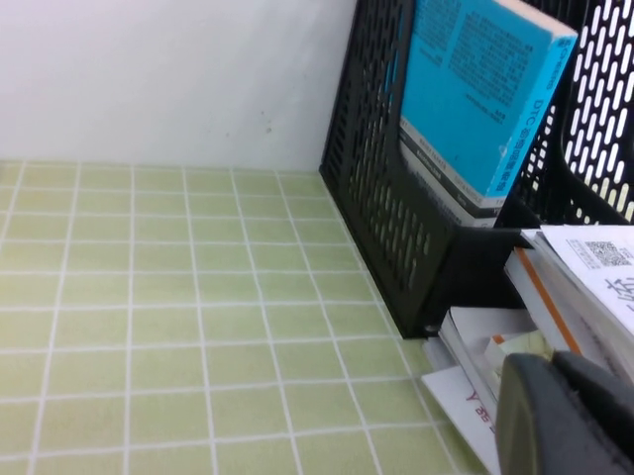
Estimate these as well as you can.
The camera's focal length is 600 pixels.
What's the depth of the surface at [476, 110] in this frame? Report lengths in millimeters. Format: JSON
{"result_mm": 403}
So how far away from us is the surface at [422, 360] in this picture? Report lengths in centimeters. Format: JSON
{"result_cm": 45.5}
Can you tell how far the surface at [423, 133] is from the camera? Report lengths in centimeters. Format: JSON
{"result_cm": 46.6}
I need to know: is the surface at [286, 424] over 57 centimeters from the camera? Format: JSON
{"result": false}
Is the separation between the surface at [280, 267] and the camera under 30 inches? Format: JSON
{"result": true}
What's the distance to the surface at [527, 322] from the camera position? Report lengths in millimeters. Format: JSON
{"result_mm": 443}
